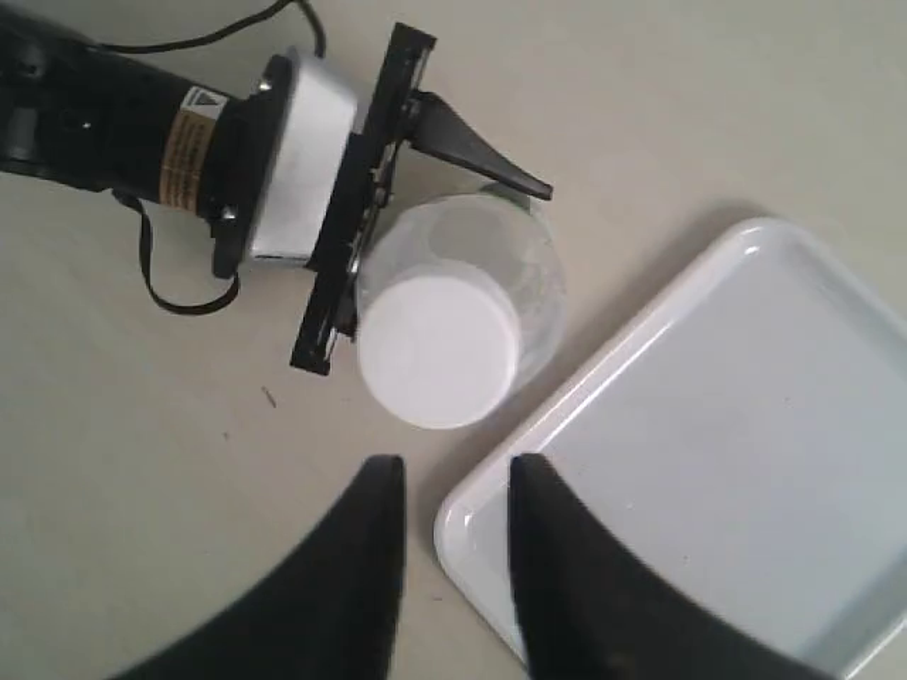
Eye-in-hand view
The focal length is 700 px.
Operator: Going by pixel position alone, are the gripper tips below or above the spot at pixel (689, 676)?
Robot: above
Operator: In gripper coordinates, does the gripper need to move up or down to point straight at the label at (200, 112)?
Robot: up
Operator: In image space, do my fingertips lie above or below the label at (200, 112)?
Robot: below
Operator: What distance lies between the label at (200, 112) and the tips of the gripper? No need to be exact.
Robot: ~24 cm
